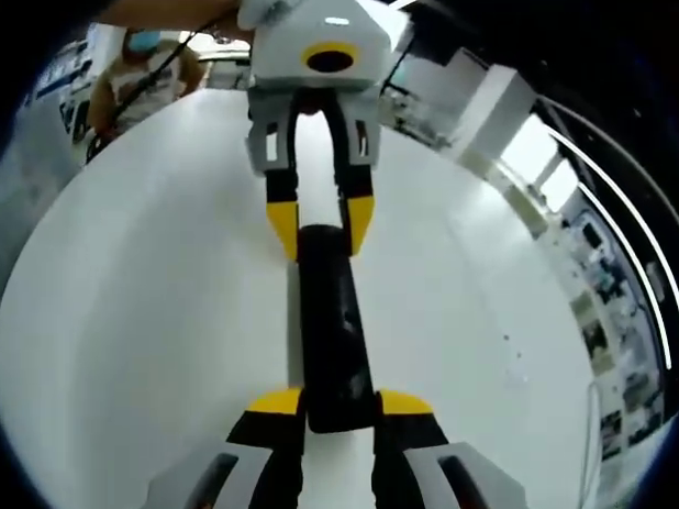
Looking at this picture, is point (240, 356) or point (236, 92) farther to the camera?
point (236, 92)

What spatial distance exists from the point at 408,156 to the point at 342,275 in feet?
1.562

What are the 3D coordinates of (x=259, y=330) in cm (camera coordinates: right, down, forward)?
(-5.2, 4.9, 14.0)

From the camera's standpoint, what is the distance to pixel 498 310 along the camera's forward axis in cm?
25.4

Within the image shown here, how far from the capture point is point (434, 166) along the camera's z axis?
0.563m

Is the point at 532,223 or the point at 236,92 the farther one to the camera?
the point at 532,223

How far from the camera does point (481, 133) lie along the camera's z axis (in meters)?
2.690

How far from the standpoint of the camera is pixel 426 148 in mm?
694

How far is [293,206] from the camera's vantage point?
155mm

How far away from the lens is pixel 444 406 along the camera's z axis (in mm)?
144

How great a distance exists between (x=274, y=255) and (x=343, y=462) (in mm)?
160

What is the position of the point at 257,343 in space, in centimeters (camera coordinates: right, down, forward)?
(-5.2, 5.6, 13.3)

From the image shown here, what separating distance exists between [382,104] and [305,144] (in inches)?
75.98

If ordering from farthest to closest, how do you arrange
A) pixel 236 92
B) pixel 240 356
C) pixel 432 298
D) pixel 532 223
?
1. pixel 532 223
2. pixel 236 92
3. pixel 432 298
4. pixel 240 356

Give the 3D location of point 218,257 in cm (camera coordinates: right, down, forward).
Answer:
(-9.4, 0.1, 16.3)

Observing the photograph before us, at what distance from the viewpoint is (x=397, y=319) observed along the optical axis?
7.31 inches

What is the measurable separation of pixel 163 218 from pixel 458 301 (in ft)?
1.025

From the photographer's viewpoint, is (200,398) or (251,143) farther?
(251,143)

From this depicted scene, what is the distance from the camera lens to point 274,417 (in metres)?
0.070

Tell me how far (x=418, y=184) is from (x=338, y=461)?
428mm

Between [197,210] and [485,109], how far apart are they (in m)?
3.869

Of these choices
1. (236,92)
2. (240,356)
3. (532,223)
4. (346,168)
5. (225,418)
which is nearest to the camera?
(225,418)

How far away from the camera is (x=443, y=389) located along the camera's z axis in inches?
6.07
